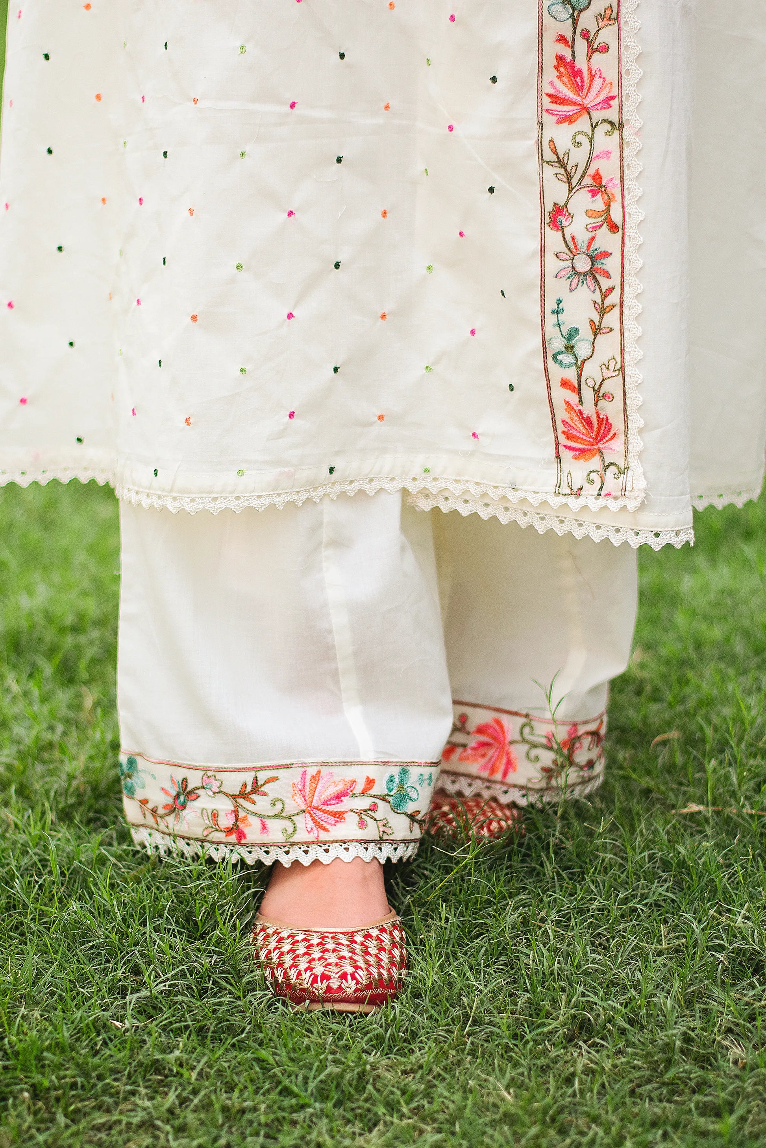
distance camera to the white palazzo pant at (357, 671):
92.5 centimeters
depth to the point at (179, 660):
93.6 centimeters
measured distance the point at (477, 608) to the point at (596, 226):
29.6 centimeters
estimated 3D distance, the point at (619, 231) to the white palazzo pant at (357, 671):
29.6 centimeters
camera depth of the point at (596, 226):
86.0 centimeters
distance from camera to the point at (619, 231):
85.7 centimeters
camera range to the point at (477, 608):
105.4 centimeters
